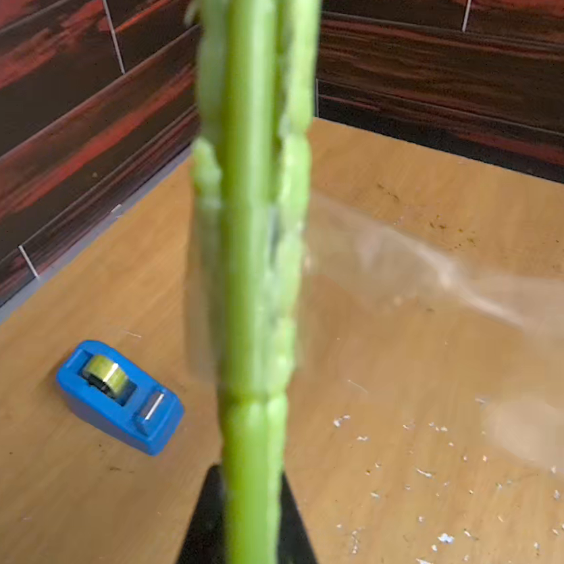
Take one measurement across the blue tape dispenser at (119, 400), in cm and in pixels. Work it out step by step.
Actual size ≈ 12.1 cm
Endpoints: (66, 360), (169, 437)
Size in the image = sqrt((169 - 66)^2 + (437 - 360)^2) = 129 px
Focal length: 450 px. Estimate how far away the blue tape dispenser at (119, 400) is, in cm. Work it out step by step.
Distance = focal length * actual size / size in the image = 450 * 12.1 / 129 = 42.2 cm
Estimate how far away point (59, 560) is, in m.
0.37
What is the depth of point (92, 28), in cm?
53.8
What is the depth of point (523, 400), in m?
0.41
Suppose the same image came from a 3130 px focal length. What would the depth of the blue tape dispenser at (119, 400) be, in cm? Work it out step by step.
Distance = focal length * actual size / size in the image = 3130 * 12.1 / 129 = 293.6 cm
